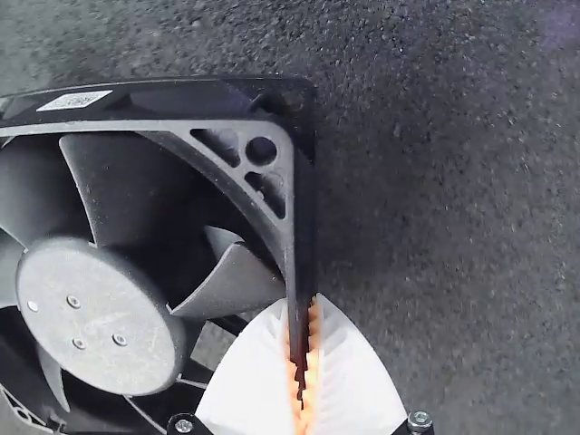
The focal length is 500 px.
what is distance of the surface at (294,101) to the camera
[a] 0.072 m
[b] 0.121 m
[b]
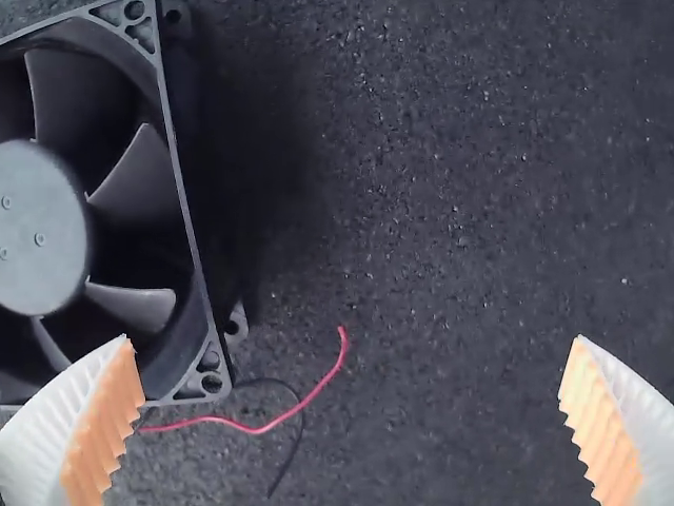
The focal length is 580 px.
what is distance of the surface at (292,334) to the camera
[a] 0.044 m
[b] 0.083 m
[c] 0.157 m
[c]
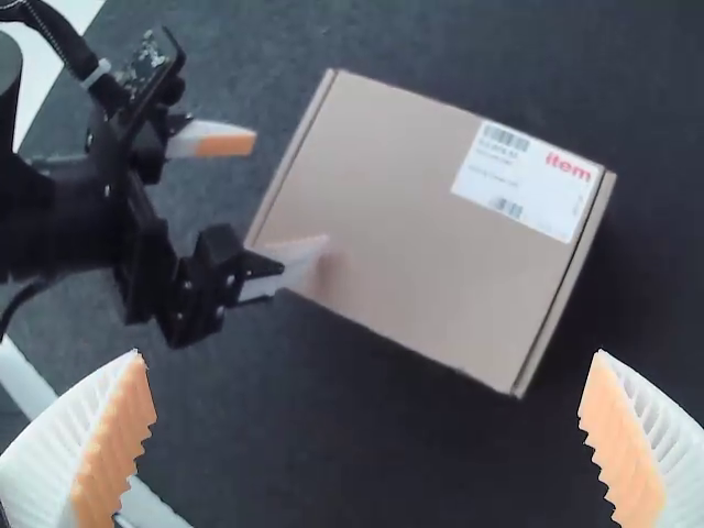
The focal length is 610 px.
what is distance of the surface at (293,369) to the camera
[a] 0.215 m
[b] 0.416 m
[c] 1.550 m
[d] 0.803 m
[b]
